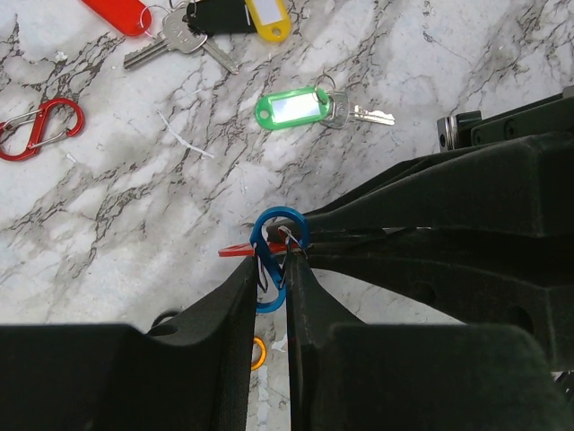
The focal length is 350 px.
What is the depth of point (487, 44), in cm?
25.2
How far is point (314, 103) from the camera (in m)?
0.225
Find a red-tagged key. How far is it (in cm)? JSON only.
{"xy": [122, 13], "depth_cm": 20.3}
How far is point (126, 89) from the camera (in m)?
0.208
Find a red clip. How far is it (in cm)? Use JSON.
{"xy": [34, 144], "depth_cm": 19.4}
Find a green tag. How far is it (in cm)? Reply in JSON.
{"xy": [291, 108], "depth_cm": 22.4}
